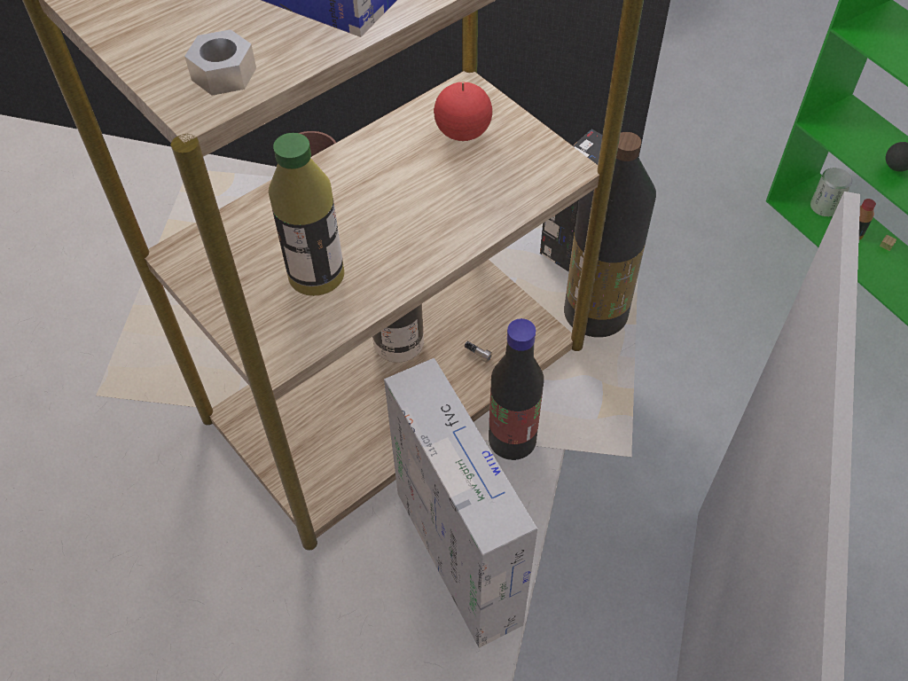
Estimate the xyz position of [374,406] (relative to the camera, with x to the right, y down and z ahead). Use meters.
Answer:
(-0.100, 0.083, 1.223)

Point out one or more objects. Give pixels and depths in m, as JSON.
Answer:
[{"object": "box", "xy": [460, 502], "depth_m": 0.886}, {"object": "bolt", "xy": [479, 351], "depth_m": 1.255}]

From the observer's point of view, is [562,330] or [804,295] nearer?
[562,330]

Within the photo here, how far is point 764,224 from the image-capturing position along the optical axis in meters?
2.509

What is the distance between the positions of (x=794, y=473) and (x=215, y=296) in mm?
733

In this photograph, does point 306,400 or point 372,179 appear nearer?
point 372,179

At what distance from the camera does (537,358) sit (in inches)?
49.72

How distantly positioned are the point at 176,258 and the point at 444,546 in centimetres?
40.0

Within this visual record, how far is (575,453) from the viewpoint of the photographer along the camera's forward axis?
2.128 meters

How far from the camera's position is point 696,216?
2527 mm

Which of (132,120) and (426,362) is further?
(132,120)

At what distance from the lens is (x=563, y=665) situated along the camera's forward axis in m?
1.863

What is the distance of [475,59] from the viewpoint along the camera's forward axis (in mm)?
1115

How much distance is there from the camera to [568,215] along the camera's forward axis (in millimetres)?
1286

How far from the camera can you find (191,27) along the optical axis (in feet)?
2.275

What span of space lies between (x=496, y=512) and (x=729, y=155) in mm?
2023

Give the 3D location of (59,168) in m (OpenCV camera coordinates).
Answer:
(-0.605, -0.263, 1.495)

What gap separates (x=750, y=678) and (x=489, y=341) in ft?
1.740
